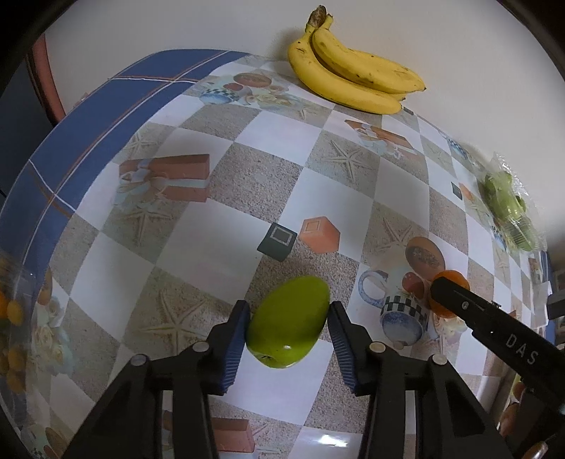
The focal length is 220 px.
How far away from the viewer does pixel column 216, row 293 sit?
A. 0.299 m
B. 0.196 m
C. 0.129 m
C. 0.129 m
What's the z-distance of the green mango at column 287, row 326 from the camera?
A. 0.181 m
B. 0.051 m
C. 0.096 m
C. 0.096 m
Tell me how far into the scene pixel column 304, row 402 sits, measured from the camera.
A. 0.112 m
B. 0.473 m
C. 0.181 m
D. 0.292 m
A. 0.112 m
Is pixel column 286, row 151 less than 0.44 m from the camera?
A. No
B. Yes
B. Yes
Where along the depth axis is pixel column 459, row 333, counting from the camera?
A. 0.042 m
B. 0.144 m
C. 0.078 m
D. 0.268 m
B. 0.144 m
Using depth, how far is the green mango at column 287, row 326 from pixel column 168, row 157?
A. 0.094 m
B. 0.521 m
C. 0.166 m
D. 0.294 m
C. 0.166 m
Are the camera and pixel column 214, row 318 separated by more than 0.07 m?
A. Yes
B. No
A. Yes
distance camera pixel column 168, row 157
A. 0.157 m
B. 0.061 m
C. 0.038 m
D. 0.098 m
A. 0.157 m
